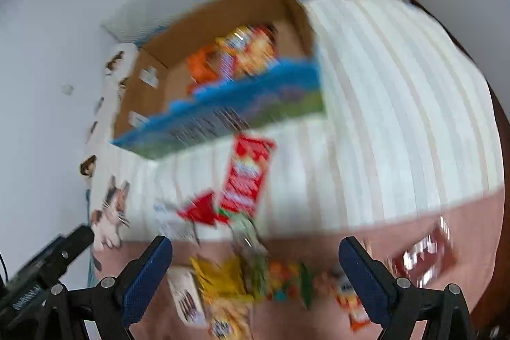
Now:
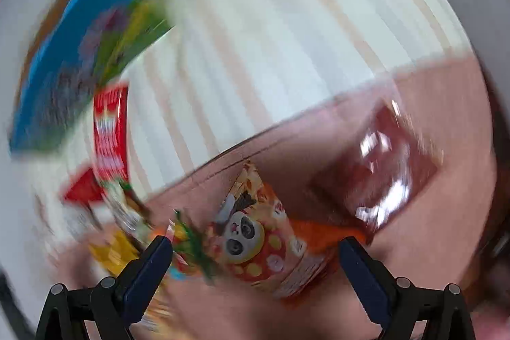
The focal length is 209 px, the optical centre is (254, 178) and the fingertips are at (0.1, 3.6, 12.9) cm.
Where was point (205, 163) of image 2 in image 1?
[334, 231]
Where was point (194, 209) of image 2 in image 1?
[314, 257]
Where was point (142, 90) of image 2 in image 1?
[292, 157]
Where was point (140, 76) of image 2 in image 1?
[291, 144]
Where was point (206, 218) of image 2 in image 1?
[324, 266]
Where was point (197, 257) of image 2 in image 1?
[302, 287]
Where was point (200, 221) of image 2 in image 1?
[317, 266]
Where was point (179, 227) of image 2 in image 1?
[295, 265]
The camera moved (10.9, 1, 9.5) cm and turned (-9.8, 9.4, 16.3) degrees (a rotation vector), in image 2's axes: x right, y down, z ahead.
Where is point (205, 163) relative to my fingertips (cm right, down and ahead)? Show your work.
In image 1: (334, 231)
Lens distortion: too large to triangulate
Depth by eye ≈ 17.3 cm
Right of the camera = (x - centre x) × depth / focal length = (205 - 254) × 17.3 / 209 = -4.1 cm
Down from the camera = (y - centre y) × depth / focal length = (163 - 178) × 17.3 / 209 = -1.2 cm
From the fingertips = (right, down, depth) - fingertips = (-4.1, -1.2, 17.3) - (0.1, 3.6, 12.9) = (-4.2, -4.8, 4.4) cm
Between the fingers? no
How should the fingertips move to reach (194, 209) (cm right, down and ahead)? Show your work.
In image 1: (314, 257)
Lens distortion: too large to triangulate
Depth by eye ≈ 18.4 cm
Right of the camera ≈ -5.5 cm
Down from the camera ≈ 2.8 cm
From the fingertips = (right, down, depth) - fingertips = (-5.5, 2.8, 18.4) - (0.1, 3.6, 12.9) = (-5.6, -0.8, 5.5) cm
Between the fingers? no
